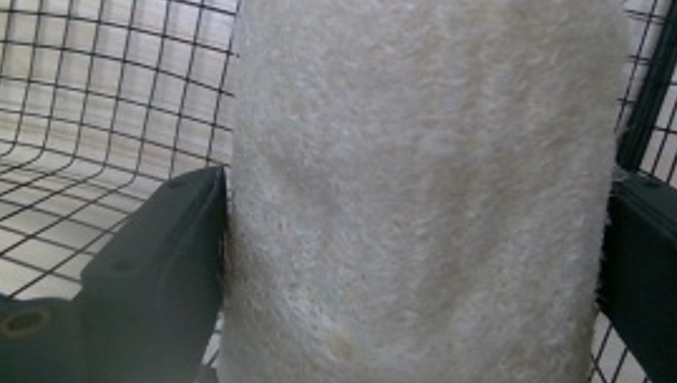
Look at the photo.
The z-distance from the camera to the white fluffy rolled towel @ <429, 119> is 6.7 cm.
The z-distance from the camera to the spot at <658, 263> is 7.7 cm.
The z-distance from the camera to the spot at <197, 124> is 19.9 cm.
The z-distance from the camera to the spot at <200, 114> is 19.8 cm.
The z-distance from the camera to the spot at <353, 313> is 7.5 cm.
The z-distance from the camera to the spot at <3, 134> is 21.9 cm.
